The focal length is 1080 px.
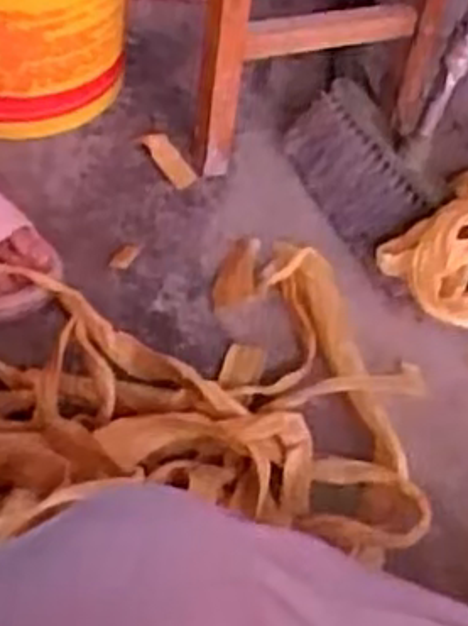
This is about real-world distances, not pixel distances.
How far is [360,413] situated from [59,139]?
41.4cm

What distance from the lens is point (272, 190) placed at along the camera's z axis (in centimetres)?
101.9

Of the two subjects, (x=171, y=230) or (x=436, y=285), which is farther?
(x=171, y=230)

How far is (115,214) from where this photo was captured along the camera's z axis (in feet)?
3.243

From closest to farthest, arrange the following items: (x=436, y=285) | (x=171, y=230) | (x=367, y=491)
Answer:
(x=367, y=491)
(x=436, y=285)
(x=171, y=230)

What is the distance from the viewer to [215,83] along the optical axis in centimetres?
94.9

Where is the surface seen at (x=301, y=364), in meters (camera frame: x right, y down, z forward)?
(0.053, 0.040, 0.872)

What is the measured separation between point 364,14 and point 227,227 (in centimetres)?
22.6

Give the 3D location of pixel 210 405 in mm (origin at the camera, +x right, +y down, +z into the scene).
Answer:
(-18, 67, 805)

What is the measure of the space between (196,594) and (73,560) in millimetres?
46

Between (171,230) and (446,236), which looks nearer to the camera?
(446,236)

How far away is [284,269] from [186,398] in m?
0.172

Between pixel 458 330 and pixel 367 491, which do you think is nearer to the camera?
pixel 367 491

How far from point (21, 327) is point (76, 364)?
79 millimetres

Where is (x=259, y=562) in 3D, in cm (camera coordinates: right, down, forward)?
(0.9, 9.4, 42.3)

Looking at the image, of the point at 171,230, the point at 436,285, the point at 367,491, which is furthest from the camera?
the point at 171,230

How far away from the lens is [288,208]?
3.262ft

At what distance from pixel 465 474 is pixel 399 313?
0.167 metres

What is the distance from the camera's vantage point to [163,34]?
1.205 m

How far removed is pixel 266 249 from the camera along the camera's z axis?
97.2 centimetres

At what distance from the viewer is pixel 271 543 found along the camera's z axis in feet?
1.430

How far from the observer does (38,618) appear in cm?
38.4

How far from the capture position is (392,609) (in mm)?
504
